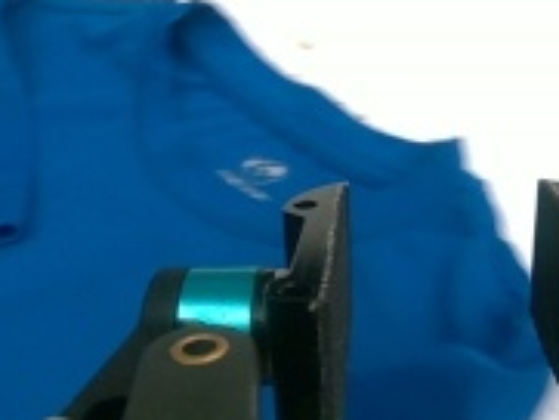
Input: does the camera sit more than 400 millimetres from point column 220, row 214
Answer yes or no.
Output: no
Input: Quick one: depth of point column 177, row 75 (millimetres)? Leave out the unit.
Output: 266
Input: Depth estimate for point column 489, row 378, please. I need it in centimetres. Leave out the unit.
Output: 17.6
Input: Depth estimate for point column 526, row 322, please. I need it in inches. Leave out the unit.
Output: 7.3
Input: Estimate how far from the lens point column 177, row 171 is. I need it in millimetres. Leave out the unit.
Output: 242
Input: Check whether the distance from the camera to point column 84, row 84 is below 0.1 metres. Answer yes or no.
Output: no
